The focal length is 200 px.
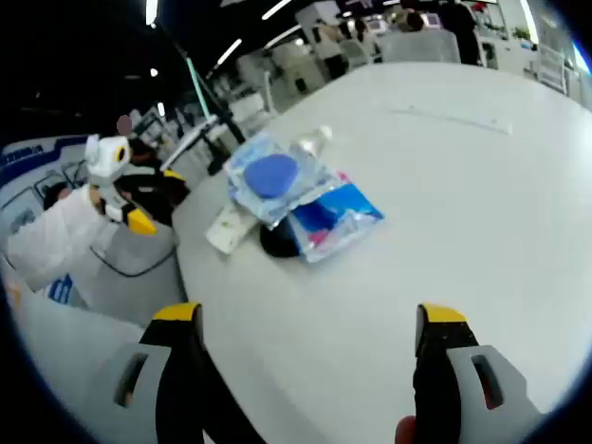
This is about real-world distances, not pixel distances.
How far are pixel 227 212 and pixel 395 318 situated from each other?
9.92 inches

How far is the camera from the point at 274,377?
16.1cm

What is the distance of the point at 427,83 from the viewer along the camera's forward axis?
0.399 metres

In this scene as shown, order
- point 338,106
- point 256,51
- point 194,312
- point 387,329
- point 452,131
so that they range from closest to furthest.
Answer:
1. point 194,312
2. point 387,329
3. point 452,131
4. point 338,106
5. point 256,51

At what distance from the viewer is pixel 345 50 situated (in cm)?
205.0

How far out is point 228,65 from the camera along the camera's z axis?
11.695ft

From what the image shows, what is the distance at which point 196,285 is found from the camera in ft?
1.009

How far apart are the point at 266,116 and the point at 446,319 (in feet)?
6.400

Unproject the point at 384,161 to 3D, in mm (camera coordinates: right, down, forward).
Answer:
(136, -93, 279)

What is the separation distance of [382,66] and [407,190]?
0.869 metres

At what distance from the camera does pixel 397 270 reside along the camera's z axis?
0.176m

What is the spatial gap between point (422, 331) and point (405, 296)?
0.317 ft

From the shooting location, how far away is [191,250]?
0.383 m

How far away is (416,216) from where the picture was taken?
0.200 meters

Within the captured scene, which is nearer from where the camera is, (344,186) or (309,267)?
(309,267)

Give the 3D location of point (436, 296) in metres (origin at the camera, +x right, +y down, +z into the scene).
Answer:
(0.126, 0.069, 0.140)

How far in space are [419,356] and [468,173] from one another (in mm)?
251

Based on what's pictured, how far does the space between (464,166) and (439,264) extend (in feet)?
0.516

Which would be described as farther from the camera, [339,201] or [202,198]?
[202,198]

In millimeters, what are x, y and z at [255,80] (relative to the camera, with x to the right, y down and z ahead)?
(-1039, -3492, 4004)

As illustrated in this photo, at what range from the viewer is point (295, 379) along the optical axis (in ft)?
0.497

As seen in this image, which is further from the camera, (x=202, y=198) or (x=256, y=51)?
(x=256, y=51)

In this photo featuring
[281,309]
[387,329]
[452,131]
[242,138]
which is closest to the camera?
[387,329]
